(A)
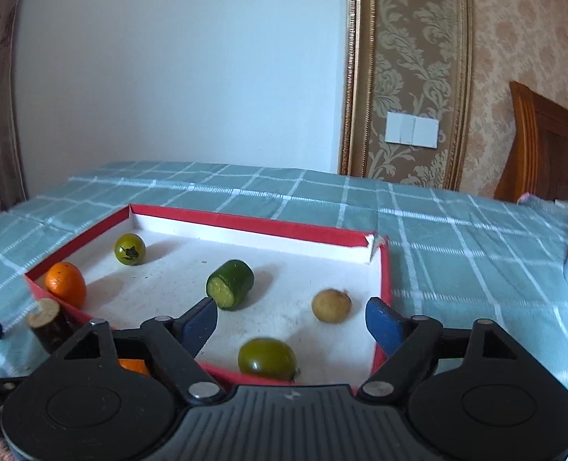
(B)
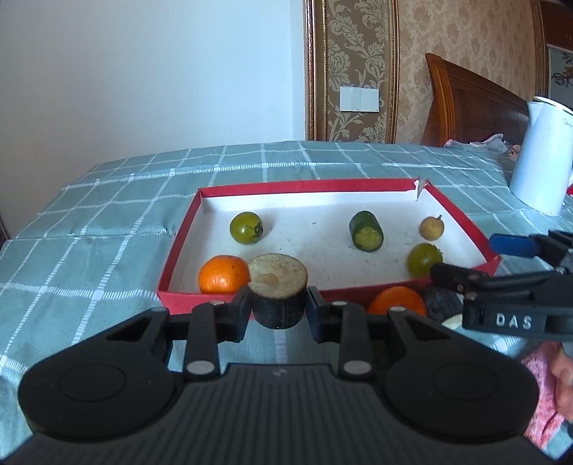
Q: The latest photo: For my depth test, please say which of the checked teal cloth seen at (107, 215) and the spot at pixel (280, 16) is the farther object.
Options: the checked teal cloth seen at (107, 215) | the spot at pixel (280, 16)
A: the spot at pixel (280, 16)
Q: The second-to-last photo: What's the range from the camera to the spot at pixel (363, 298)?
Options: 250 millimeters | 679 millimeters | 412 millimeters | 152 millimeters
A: 250 millimeters
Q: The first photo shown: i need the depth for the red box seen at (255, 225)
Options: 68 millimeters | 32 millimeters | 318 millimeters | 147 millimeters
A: 318 millimeters
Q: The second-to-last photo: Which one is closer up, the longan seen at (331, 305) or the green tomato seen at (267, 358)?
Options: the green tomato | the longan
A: the green tomato
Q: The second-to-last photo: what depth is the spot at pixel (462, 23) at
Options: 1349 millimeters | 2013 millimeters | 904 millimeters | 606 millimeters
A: 606 millimeters
